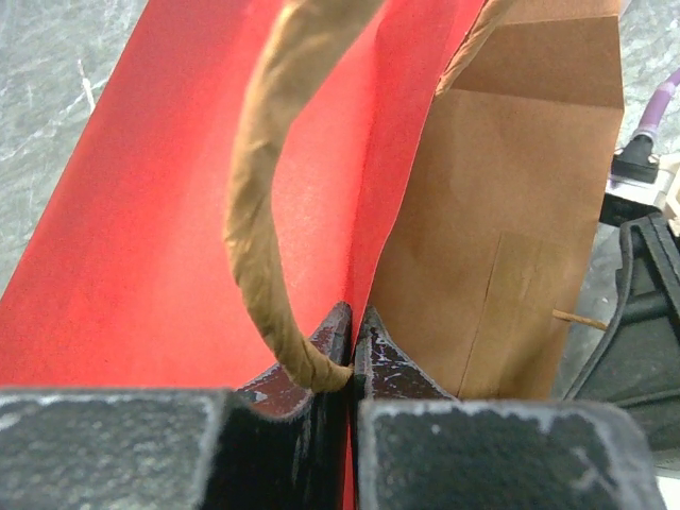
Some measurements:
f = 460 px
How far back from the lens is the point at (136,395)? Round it. Answer: 4 centimetres
Measure the straight-line distance from the point at (182,147) to the point at (210,303). Round it. Answer: 10 centimetres
distance camera the point at (530,142)
Round it. Answer: 23 centimetres
Is the point at (182,147) nearer than 14 centimetres to the camera or not? (Y/N) Answer: N
